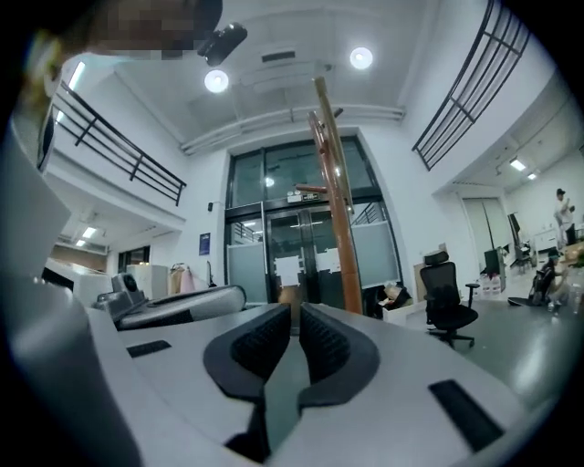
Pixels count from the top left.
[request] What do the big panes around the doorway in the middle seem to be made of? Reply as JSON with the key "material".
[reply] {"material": "glass"}
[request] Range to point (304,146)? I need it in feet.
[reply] 11.9 feet
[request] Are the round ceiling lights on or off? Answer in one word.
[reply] On
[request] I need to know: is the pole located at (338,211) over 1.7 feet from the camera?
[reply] No
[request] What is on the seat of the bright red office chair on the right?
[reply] The chair is black, not red, and its seat looks empty.
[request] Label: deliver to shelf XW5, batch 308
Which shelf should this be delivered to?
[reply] Shelf XW5
